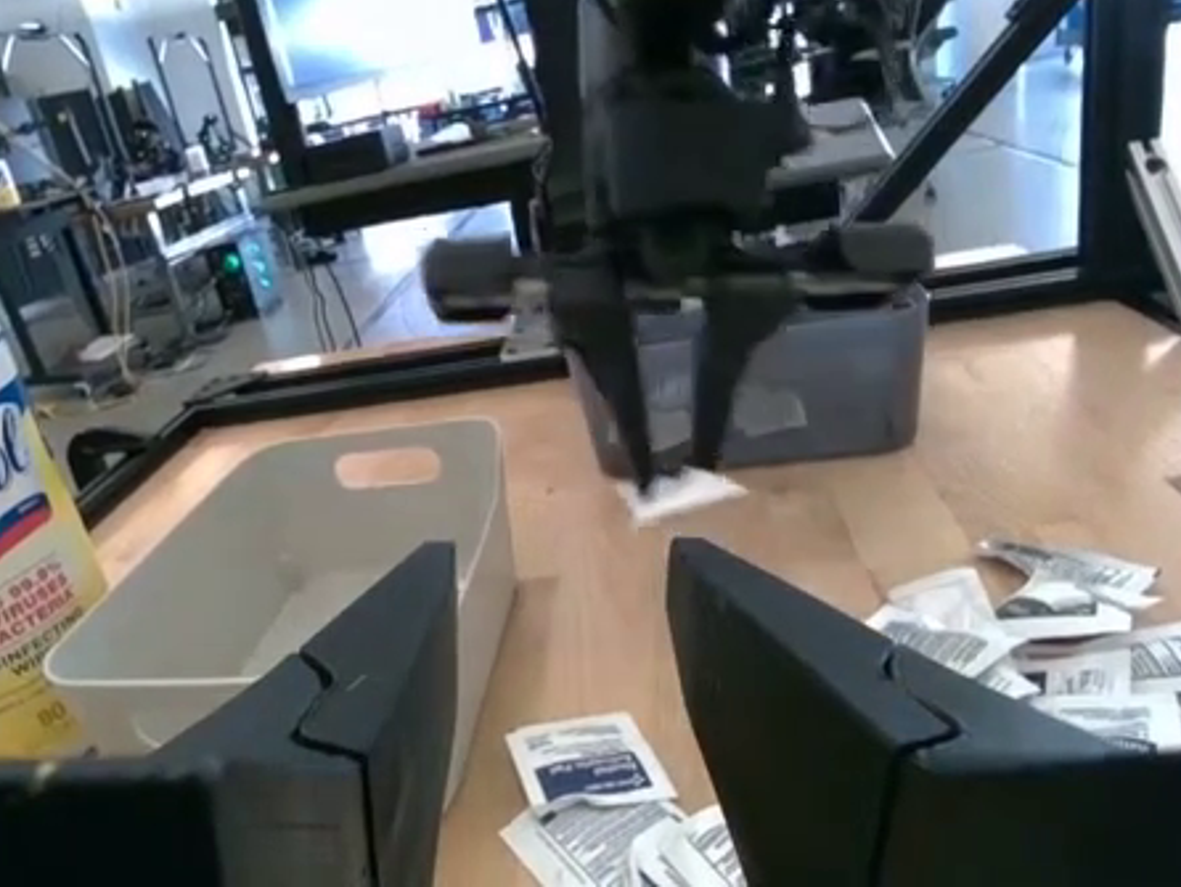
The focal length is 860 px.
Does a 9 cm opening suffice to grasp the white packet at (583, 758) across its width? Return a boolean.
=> True
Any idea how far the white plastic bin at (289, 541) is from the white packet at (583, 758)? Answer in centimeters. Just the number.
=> 21.7
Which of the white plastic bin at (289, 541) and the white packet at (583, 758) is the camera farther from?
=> white plastic bin
